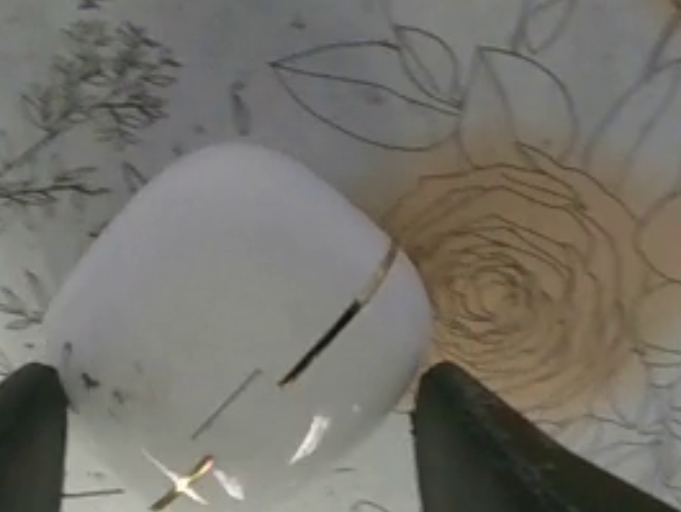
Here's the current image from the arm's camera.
In this photo, of the point at (140, 250) and the point at (638, 436), the one closer to the camera is the point at (140, 250).
Looking through the camera, the point at (630, 240) is about 15.4cm away.
The distance of the point at (520, 474) from the point at (204, 196) is about 5.9cm.
Seen from the camera, the point at (366, 209) lies at a depth of 15.7cm.
From the lens, the point at (520, 474) is about 10.3cm away.
